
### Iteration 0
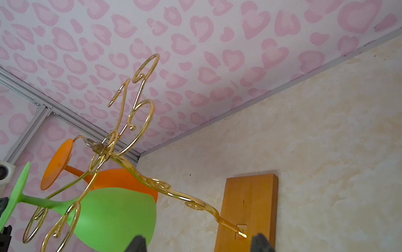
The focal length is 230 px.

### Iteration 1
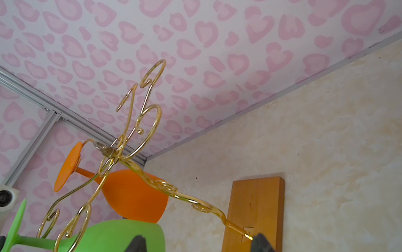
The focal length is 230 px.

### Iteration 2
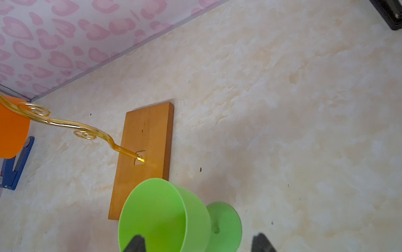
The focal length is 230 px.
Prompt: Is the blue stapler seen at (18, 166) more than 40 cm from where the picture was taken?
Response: yep

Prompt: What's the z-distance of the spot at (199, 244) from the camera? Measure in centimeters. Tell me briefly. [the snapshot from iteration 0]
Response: 53.4 cm from the camera.

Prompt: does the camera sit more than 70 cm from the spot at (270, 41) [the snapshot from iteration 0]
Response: nope

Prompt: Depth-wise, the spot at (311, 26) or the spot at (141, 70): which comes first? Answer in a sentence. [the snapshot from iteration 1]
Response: It's the spot at (311, 26).

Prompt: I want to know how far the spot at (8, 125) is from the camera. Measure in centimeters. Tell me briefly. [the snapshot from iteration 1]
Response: Somewhere near 75.5 cm.

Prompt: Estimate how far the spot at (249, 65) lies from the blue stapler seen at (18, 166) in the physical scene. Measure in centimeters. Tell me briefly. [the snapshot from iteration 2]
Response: 71.7 cm or so.

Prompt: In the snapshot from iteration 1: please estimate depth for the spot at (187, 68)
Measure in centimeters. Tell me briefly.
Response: Estimated at 63.8 cm.

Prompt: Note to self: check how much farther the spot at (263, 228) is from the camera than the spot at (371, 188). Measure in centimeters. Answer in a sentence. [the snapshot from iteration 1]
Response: My estimate is 7.6 cm.

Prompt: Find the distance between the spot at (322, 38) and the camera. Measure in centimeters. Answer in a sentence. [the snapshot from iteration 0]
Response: It's 50.7 cm away.

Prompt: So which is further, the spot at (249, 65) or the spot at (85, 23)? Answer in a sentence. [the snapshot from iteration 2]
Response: The spot at (85, 23) sits farther back.

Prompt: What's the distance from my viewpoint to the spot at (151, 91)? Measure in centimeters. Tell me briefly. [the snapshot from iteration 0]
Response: Looks like 72.5 cm.

